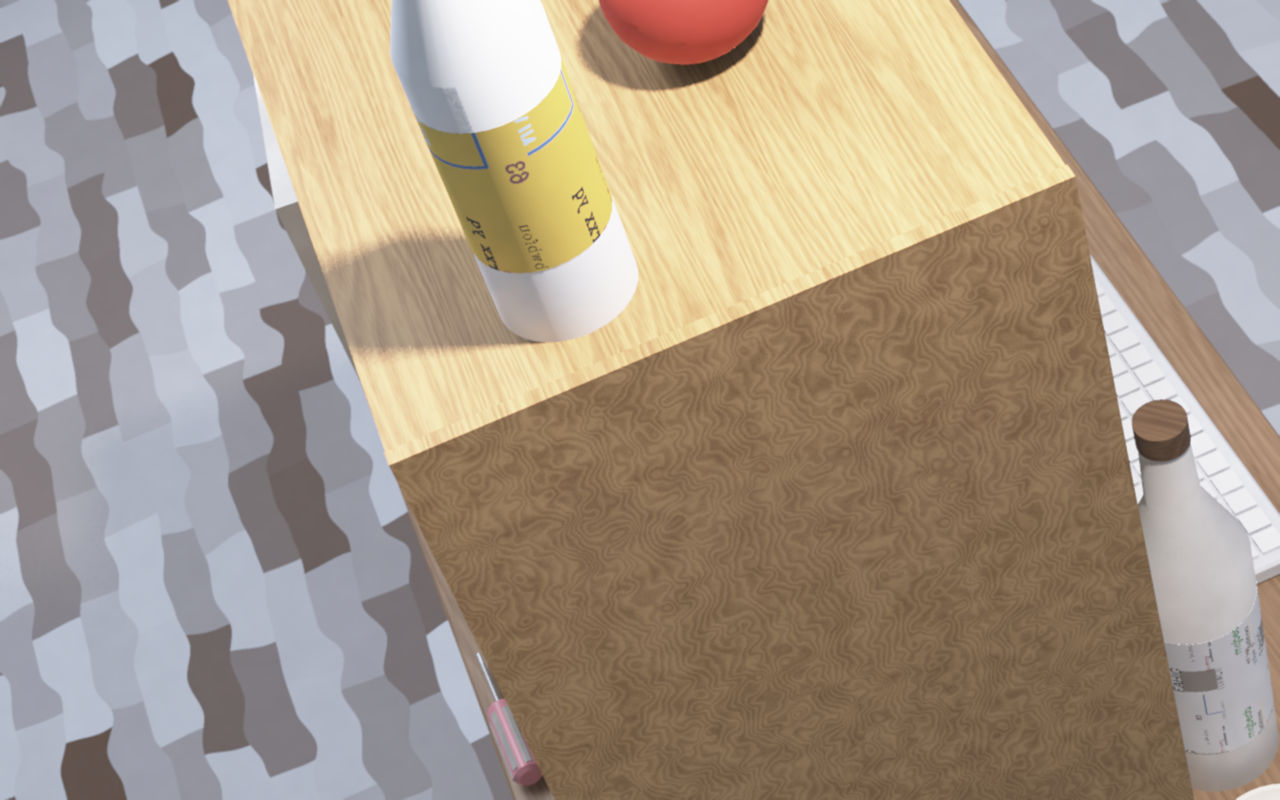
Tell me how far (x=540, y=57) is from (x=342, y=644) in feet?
7.270

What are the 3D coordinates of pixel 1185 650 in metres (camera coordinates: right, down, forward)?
(0.311, 0.143, 1.517)

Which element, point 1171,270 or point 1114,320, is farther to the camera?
point 1171,270

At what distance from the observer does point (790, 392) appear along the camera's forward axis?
108.8cm

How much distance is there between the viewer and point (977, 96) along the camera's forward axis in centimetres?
110.4

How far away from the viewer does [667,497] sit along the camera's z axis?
110.7 centimetres

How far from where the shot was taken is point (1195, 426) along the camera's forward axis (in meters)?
1.792

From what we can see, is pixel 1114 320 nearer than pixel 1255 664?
No

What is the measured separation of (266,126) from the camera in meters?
1.753

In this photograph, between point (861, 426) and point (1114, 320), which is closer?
point (861, 426)

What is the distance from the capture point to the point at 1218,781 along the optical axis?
5.281ft

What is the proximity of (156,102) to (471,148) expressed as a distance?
120.16 inches

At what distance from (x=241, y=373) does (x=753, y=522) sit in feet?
8.007

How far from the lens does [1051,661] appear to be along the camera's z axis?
1259 millimetres

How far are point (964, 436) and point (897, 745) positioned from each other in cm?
19.7

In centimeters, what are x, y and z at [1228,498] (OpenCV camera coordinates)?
(38.6, 6.5, 174.4)

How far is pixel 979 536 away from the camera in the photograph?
118.4cm
